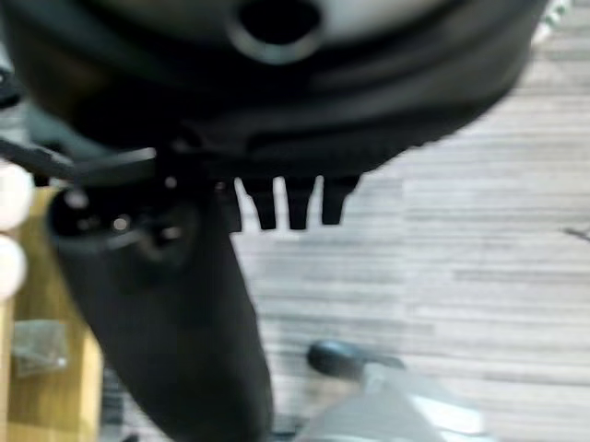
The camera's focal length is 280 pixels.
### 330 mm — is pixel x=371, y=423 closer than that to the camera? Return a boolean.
True

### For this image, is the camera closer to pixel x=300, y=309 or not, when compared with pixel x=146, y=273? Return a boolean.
False

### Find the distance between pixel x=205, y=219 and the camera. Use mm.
73

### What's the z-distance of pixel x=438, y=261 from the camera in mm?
541

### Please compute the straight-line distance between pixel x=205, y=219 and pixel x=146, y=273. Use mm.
19

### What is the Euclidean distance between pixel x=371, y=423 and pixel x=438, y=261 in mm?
394

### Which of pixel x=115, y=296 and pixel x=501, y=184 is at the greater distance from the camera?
pixel x=501, y=184

